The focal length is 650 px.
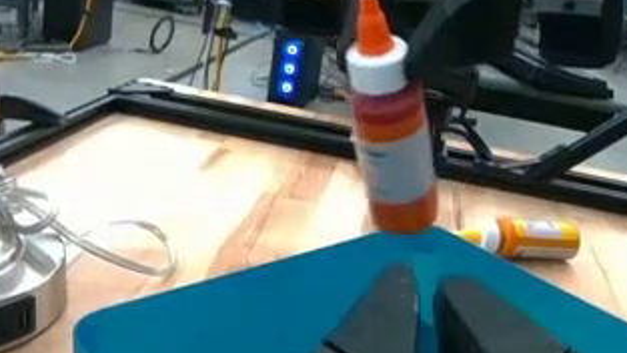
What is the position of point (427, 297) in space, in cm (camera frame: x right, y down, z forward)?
(1.6, 1.7, 9.1)

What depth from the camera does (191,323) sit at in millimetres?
346

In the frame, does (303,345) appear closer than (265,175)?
Yes

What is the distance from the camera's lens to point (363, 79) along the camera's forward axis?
24.6cm

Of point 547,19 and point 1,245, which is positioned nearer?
point 547,19

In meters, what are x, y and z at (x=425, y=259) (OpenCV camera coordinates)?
(0.079, 0.058, 0.446)

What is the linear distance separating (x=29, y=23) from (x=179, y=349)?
4237 millimetres

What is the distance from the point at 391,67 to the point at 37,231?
0.304 m

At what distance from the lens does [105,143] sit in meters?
0.774

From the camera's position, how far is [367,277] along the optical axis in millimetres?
420

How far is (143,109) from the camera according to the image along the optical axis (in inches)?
35.37

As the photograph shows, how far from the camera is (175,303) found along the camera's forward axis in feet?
1.116

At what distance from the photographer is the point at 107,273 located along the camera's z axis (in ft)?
1.685

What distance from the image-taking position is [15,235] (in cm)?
43.4

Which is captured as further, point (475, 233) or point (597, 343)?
point (475, 233)

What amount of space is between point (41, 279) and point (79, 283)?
0.072m

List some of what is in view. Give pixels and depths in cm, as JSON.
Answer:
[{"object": "red-orange food coloring bottle", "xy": [393, 133], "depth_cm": 25.4}]

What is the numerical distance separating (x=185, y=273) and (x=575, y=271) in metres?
0.385
